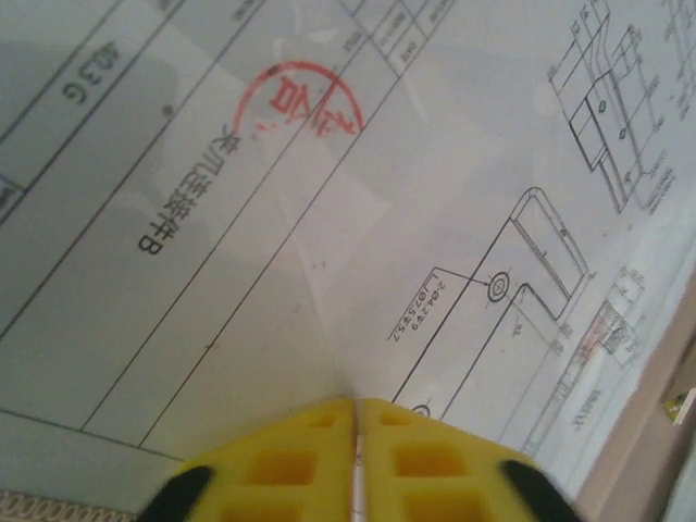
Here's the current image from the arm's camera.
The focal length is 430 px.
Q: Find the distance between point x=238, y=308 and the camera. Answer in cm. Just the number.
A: 7.0
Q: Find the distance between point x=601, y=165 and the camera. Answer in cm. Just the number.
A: 13.0
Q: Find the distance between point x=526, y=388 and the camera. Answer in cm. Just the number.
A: 13.5
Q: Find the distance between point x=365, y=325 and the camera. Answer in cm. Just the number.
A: 8.6
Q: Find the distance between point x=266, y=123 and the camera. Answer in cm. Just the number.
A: 6.5
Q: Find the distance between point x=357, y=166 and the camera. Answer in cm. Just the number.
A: 7.6
